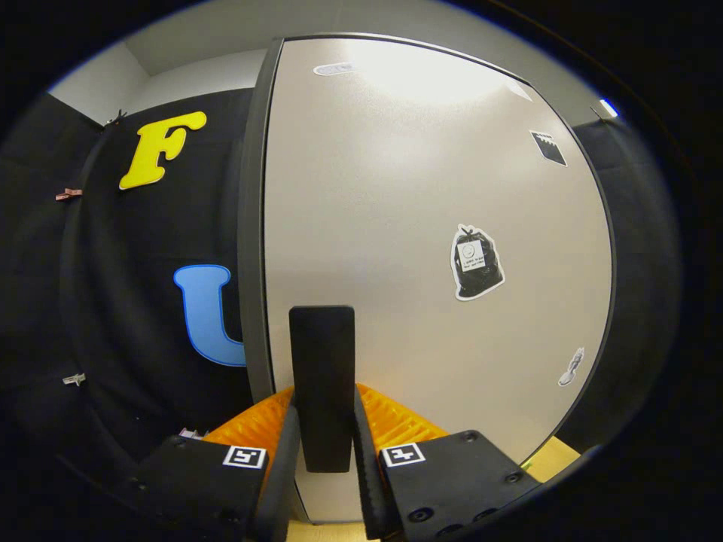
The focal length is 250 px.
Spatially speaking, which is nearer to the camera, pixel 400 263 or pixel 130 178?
pixel 400 263

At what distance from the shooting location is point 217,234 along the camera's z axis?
1.754ft

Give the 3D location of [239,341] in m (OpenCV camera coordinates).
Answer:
(-0.289, 0.194, 0.516)

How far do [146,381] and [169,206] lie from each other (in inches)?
23.61

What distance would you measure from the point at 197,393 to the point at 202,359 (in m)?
0.133

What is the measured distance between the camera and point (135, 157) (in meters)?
0.448

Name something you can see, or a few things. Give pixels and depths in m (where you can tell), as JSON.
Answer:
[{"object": "bag-shaped sticker", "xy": [476, 263]}, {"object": "shoe cabinet door", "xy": [423, 226], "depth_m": 0.147}, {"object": "handle", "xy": [323, 376]}]

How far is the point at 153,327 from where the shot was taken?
1.552ft

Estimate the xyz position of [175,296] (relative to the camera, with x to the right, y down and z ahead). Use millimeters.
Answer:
(-470, 71, 499)

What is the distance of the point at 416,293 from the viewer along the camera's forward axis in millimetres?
145

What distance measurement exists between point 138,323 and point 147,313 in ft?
0.168

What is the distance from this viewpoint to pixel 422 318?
14.5 centimetres

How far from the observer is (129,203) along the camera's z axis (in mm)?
455

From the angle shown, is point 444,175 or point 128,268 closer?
point 444,175

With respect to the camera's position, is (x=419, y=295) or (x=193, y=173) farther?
(x=193, y=173)

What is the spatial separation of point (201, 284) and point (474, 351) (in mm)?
581

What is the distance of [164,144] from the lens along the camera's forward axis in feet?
1.569

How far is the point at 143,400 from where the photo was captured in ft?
1.402
